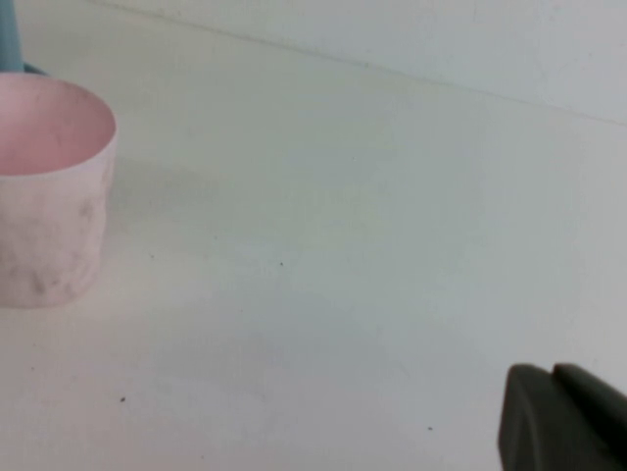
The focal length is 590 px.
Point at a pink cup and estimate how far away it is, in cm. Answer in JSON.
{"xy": [49, 191], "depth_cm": 23.0}
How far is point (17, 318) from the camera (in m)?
0.281
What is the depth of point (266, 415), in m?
0.274
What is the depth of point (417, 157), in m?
0.468
